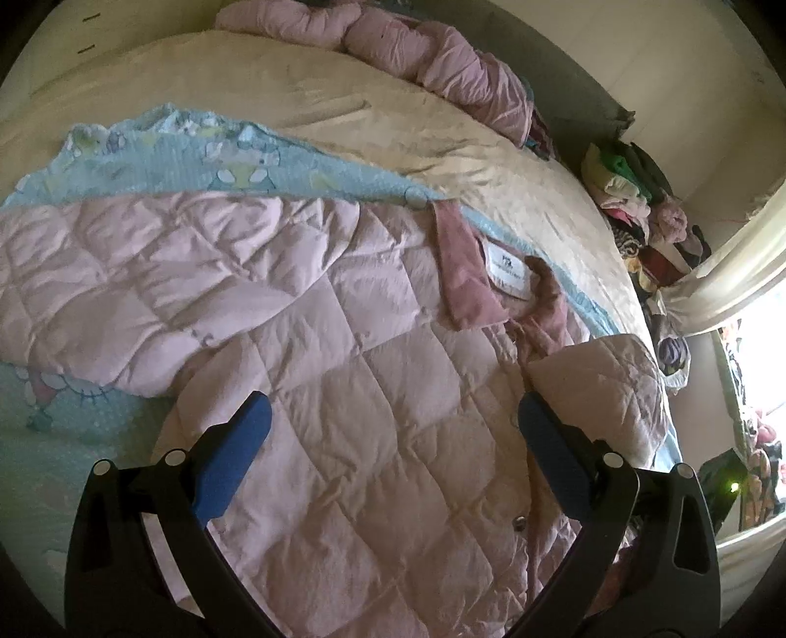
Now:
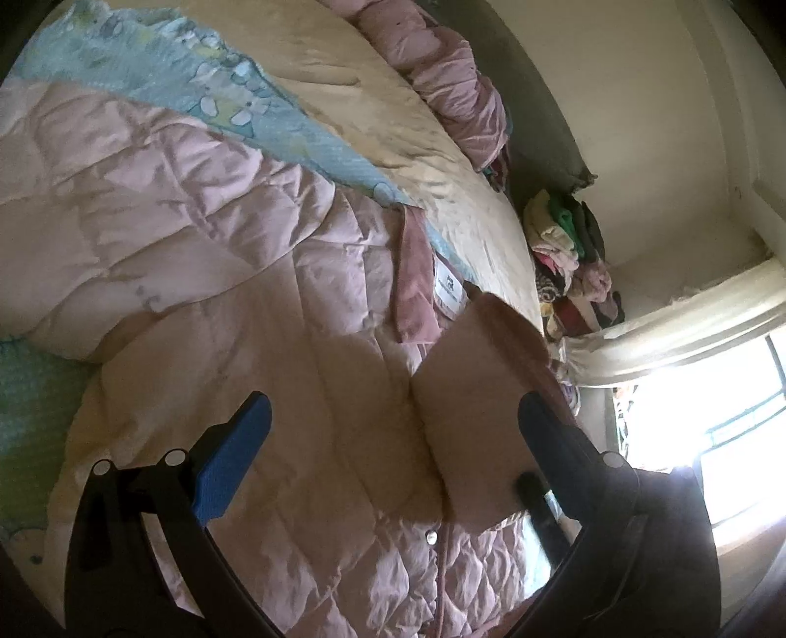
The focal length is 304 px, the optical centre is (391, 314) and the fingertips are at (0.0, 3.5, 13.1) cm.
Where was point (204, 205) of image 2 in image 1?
[237, 256]
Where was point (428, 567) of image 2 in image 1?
[516, 556]
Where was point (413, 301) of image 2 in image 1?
[465, 287]
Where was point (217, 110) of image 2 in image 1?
[235, 176]
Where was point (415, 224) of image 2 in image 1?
[449, 215]
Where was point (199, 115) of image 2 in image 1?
[219, 186]
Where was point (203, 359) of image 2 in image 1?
[257, 378]
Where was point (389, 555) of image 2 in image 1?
[464, 546]
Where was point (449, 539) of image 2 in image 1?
[542, 525]
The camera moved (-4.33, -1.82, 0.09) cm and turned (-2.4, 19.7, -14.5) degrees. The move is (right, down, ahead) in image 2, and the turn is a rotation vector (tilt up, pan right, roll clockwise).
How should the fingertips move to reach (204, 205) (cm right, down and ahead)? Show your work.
In image 1: (237, 256)
Lens distortion: too large to triangulate
Depth ~ 14.5 cm
Right of the camera ~ -11.0 cm
Down from the camera ~ -6.4 cm
Offset = (right, down, depth) - fingertips = (-11.0, -6.4, 14.5) - (0.0, 3.5, 13.1) = (-11.0, -9.9, 1.4) cm
Between the fingers? no
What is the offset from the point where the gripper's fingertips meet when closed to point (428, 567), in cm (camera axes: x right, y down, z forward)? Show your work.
In image 1: (516, 556)
Lens distortion: too large to triangulate
Depth ~ 18.7 cm
Right of the camera ~ 3.1 cm
Down from the camera ~ 21.3 cm
Offset = (right, down, depth) - fingertips = (3.1, 21.3, 18.7) - (0.0, 3.5, 13.1) = (3.1, 17.8, 5.6) cm
Between the fingers? no
